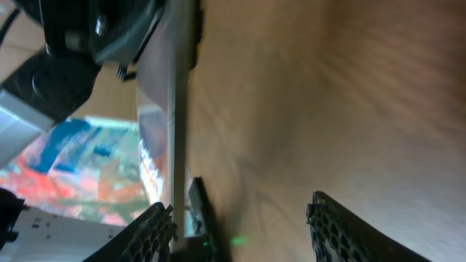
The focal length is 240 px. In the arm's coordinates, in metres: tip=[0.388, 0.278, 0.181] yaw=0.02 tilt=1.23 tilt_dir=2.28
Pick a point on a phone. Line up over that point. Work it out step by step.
Phone: pixel (175, 109)
Where the gripper would land: (446, 222)
Error right in the picture ~ 0.000 m
Error up in the picture ~ 0.042 m
Picture right, in the arm's axes = (cos(yaw), sin(yaw)) = (cos(0.02), sin(0.02)) = (1.000, 0.020)
Picture up, in the arm's axes = (-sin(yaw), cos(yaw)) = (-0.020, 1.000)
Move = error right * picture right + error up * picture up = 0.000 * (1.000, 0.020) + 0.042 * (-0.020, 1.000) = (-0.001, 0.042) m
New position = tip + move = (0.388, 0.278) + (-0.001, 0.042) = (0.387, 0.320) m
Distance to move = sqrt((-0.001)**2 + 0.042**2) = 0.042 m
Lined up before moving (within 0.02 m)? 0.042 >= 0.02, so no
